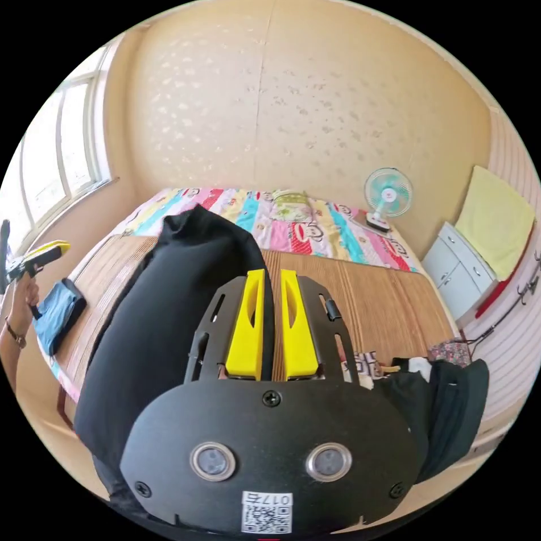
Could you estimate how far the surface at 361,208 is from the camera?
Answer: It's 147.2 cm away.
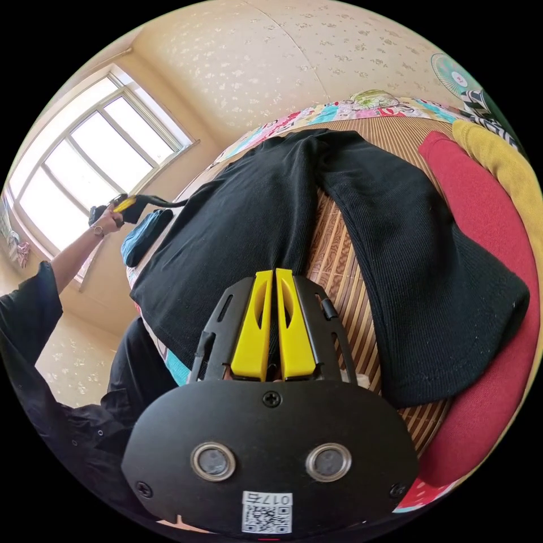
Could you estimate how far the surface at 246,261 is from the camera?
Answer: It's 21.9 cm away.
